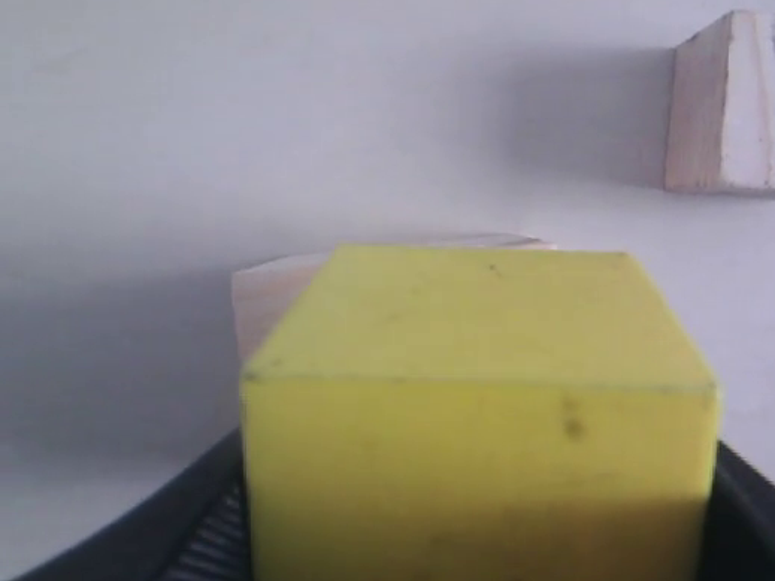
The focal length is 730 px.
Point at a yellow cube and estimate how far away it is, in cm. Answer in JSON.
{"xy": [483, 424], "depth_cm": 7.9}
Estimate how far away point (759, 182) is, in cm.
21.5
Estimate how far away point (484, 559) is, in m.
0.084
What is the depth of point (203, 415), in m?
0.258
